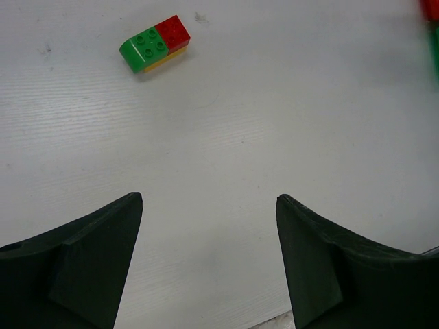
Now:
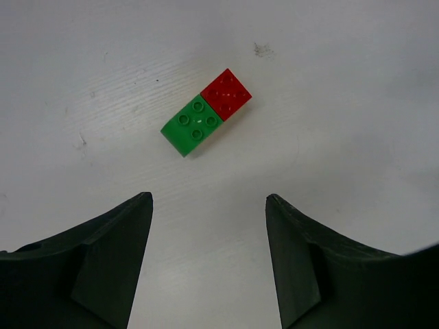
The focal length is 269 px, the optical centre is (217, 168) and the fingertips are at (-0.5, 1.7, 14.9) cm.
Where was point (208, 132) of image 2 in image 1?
[156, 54]
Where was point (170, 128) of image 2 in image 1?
[128, 44]
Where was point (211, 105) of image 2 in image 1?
[161, 35]
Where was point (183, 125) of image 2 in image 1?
[139, 44]
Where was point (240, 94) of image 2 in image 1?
[182, 33]
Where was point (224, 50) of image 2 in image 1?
[174, 11]
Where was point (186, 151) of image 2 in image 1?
[137, 68]
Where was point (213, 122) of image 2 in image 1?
[161, 46]
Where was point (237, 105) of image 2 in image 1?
[180, 41]
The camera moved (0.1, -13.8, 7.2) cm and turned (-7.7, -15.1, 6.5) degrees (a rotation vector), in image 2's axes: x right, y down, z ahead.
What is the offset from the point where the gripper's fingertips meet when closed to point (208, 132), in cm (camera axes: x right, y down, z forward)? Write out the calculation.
Same point in image 1: (156, 54)
Lens distortion: small
Corrected for the turn = (156, 54) rotated by (7.7, 15.1, -6.5) degrees = (211, 17)
Shift in y = 17 - 132 = -115 px
Pixels from centre = 17 - 168 = -151 px
Depth = (focal length * move down - pixels from centre * move ahead) / shift = (269 * (-13.8) - (-151) * 7.2) / (-115) = (-3712.2 - (-1087.2)) / (-115) = -2625 / (-115) = 22.8 cm
Right of the camera = (x - centre x) * depth / focal length = (208 - 217) * 22.8 / 269 = -0.8 cm
Down from the camera = (y - centre y) * depth / focal length = (132 - 168) * 22.8 / 269 = -3.1 cm
Offset = (right, down, depth) - fingertips = (-0.8, -3.1, 22.8) - (-0.5, 1.7, 14.9) = (-0.3, -4.8, 7.9) cm
Between the fingers? no
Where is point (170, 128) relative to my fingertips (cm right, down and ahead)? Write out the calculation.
Same point in image 1: (128, 44)
Lens distortion: small
Corrected for the turn = (128, 44) rotated by (7.7, 15.1, -6.5) degrees = (183, 13)
Shift in y = 13 - 128 = -115 px
Pixels from centre = 13 - 168 = -155 px
Depth = (focal length * move down - pixels from centre * move ahead) / shift = (269 * (-13.8) - (-155) * 7.2) / (-115) = (-3712.2 - (-1116)) / (-115) = -2596.2 / (-115) = 22.6 cm
Right of the camera = (x - centre x) * depth / focal length = (170 - 217) * 22.6 / 269 = -3.9 cm
Down from the camera = (y - centre y) * depth / focal length = (128 - 168) * 22.6 / 269 = -3.4 cm
Offset = (right, down, depth) - fingertips = (-3.9, -3.4, 22.6) - (-0.5, 1.7, 14.9) = (-3.4, -5.1, 7.7) cm
Between the fingers? no
